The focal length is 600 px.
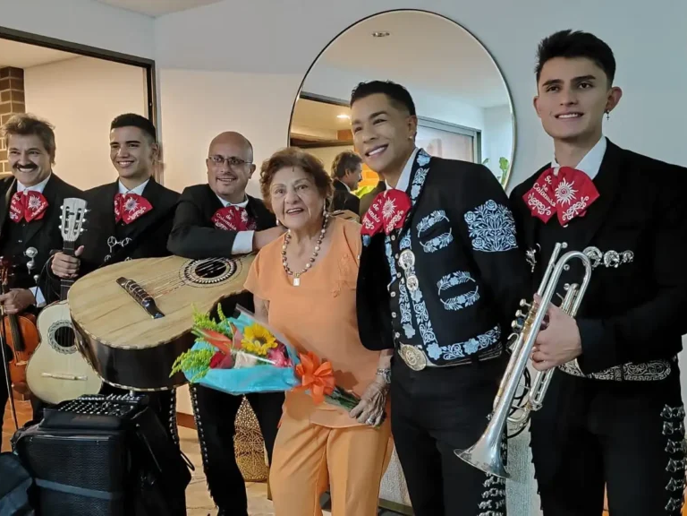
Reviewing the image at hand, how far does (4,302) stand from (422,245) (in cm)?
185

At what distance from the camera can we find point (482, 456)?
1248 mm

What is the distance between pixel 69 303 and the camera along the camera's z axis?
2175mm

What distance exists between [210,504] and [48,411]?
97 cm

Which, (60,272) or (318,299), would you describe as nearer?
(318,299)

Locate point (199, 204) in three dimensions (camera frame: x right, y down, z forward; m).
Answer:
(-0.58, -0.21, 2.44)

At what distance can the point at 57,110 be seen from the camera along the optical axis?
12.4ft

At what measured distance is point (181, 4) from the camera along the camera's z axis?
11.7ft

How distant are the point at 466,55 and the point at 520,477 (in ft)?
5.77

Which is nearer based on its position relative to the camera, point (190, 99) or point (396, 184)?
point (396, 184)

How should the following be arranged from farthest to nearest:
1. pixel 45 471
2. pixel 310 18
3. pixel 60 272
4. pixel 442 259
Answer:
pixel 310 18
pixel 60 272
pixel 45 471
pixel 442 259

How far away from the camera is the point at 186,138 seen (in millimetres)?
3732

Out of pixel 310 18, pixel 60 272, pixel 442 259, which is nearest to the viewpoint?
pixel 442 259

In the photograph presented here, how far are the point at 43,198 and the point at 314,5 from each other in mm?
1645

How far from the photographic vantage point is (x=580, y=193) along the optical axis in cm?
133

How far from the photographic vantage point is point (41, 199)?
2622 mm

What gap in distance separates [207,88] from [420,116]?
149cm

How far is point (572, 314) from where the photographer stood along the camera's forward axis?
1.27 metres

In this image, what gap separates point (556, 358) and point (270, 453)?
1.32 metres

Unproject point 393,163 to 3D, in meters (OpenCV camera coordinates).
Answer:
(0.13, -0.25, 1.63)

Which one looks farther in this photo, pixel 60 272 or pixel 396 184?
pixel 60 272

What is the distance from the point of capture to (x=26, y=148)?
2643mm

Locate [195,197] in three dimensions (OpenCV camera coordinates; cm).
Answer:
(-59, -24, 246)
